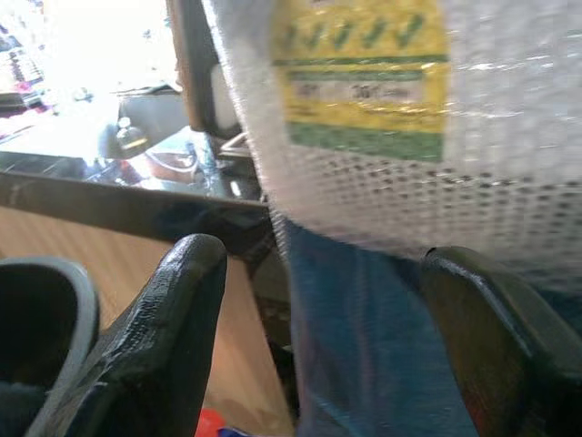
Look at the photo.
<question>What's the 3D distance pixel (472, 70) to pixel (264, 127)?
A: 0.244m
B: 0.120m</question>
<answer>B</answer>
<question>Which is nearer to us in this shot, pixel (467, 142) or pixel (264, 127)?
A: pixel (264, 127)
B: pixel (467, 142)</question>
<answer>B</answer>
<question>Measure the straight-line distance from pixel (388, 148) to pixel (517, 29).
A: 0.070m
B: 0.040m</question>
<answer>A</answer>
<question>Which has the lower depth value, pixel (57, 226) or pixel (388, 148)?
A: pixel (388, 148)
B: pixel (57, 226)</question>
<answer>A</answer>
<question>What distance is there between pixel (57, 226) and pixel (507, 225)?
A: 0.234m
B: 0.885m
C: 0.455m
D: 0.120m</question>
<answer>B</answer>
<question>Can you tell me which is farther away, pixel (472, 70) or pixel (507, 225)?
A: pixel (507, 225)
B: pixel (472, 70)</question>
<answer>A</answer>
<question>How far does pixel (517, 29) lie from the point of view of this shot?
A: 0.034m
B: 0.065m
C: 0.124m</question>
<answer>C</answer>
